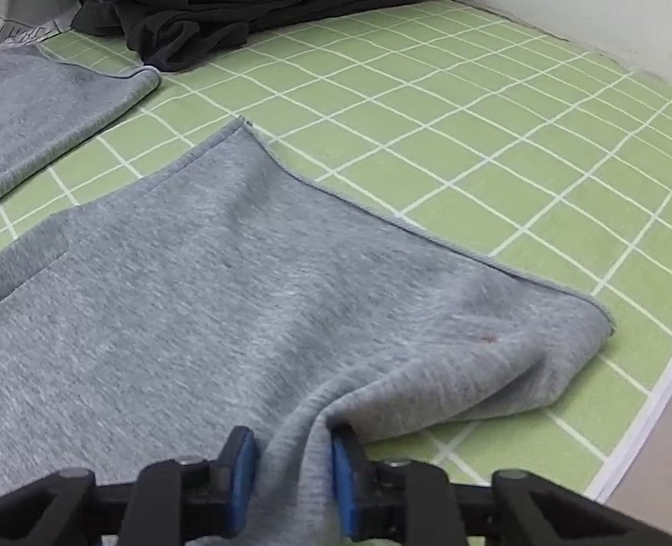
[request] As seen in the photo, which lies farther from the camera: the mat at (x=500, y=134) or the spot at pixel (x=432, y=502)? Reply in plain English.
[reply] I think the mat at (x=500, y=134).
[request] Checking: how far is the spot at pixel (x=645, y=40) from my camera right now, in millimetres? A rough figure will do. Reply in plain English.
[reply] Maybe 389mm.
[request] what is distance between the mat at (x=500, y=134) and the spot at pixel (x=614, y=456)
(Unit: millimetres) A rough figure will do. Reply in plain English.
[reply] About 212mm, straight-line.
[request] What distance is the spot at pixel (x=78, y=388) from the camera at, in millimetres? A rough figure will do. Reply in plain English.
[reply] About 181mm from the camera.
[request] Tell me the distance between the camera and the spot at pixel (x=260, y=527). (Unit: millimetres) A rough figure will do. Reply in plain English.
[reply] 131mm or so.
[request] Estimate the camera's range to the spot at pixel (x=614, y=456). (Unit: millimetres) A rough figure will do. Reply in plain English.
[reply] It's 164mm away.
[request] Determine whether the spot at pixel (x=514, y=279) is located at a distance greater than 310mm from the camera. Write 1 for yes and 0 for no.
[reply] 0
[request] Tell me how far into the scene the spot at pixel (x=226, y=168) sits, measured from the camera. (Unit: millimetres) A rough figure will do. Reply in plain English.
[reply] 262mm from the camera.
